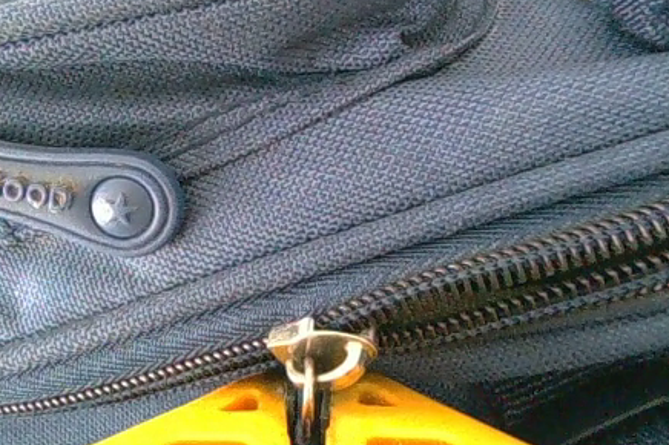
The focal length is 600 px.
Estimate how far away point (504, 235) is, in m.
0.078
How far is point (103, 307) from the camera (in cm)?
8.5
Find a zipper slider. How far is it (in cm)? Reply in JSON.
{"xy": [319, 358], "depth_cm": 7.9}
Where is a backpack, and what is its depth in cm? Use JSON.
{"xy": [481, 166], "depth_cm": 7.6}
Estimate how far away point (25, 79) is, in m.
0.077
